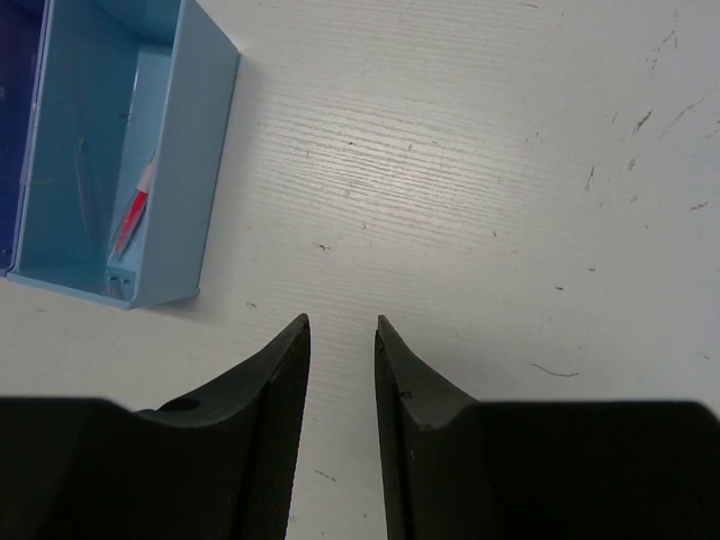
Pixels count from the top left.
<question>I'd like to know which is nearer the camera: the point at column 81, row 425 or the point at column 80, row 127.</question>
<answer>The point at column 81, row 425.</answer>
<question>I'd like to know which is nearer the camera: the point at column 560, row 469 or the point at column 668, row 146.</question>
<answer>The point at column 560, row 469.</answer>
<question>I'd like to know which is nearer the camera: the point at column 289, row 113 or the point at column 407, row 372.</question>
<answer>The point at column 407, row 372.</answer>
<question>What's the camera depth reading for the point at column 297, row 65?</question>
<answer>284 mm.</answer>
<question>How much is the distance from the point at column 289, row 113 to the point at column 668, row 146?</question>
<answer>233 mm.</answer>
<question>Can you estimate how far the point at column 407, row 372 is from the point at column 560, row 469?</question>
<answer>66 mm.</answer>
